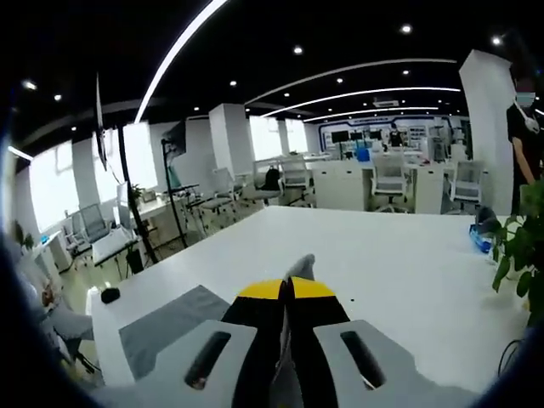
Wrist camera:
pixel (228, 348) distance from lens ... 4.5cm
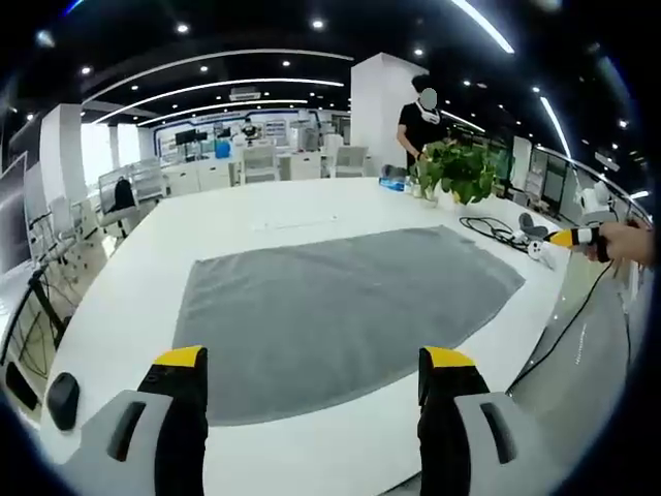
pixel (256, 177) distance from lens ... 258.2cm
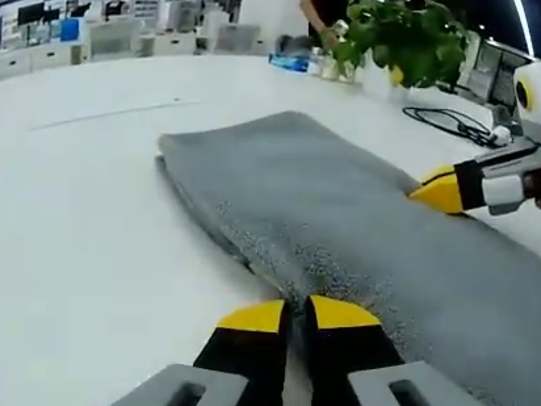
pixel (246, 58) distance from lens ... 92.6cm
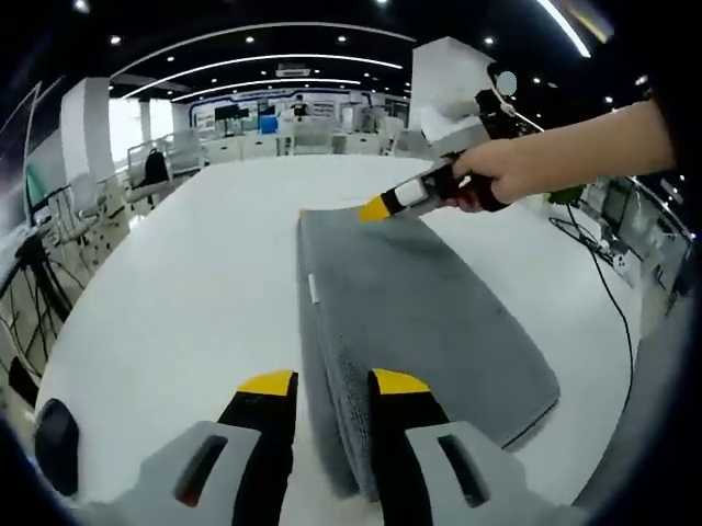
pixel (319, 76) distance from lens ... 450.2cm
